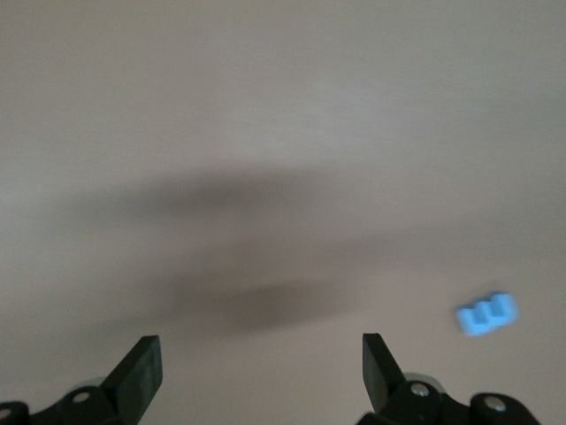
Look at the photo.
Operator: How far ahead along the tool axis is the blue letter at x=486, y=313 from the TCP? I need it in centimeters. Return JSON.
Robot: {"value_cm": 9.2}
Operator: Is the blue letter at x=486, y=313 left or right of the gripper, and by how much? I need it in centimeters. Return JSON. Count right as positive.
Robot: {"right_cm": 16.6}
